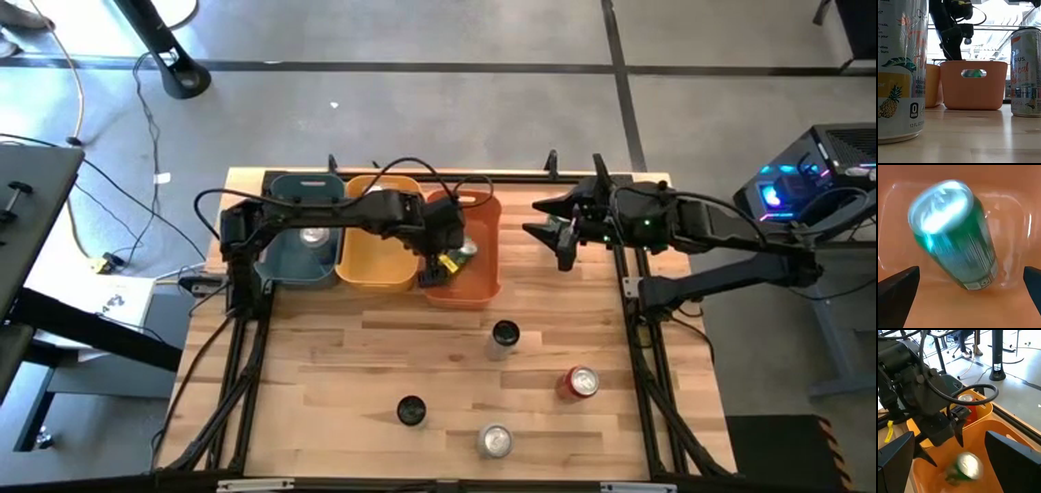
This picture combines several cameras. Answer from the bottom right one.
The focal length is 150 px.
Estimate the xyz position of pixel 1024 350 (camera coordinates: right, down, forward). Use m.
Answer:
(1.209, -1.151, 2.964)

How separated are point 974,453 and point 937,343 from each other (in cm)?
235.1

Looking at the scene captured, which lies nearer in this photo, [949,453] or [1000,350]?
[949,453]

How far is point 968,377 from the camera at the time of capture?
2585 millimetres

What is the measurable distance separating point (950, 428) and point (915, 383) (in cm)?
10.4

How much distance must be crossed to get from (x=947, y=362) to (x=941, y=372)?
0.562m

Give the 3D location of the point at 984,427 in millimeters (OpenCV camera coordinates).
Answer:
(71, 45, 443)

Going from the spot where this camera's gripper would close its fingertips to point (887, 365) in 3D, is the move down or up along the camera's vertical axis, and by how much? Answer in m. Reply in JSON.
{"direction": "up", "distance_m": 0.101}

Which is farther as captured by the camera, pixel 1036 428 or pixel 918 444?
pixel 1036 428

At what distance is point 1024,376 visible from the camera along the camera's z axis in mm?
2322

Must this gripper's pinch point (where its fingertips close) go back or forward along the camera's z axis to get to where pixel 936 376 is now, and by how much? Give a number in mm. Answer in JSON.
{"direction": "forward", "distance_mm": 122}

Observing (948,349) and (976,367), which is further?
(948,349)

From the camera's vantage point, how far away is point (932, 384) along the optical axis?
0.227 metres

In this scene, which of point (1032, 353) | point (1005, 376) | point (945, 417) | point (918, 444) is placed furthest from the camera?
point (1032, 353)

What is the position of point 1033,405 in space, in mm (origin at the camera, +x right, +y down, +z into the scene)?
(855, -77, 1856)

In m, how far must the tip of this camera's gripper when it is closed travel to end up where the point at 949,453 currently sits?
0.342

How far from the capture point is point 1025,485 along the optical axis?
0.070 metres

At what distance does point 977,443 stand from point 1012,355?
286.6 cm

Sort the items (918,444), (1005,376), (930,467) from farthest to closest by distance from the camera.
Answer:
1. (1005,376)
2. (930,467)
3. (918,444)

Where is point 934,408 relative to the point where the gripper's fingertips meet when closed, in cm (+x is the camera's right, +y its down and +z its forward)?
(-3.5, -2.3, 12.1)

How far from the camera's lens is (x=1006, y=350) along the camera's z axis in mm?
3104

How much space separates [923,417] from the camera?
11.27 inches

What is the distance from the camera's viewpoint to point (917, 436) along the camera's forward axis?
312 mm

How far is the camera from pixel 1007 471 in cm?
8.3

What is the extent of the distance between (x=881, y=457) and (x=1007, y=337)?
4.020m

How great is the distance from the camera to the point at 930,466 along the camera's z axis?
41.5 centimetres

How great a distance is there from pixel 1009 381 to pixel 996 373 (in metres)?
0.248
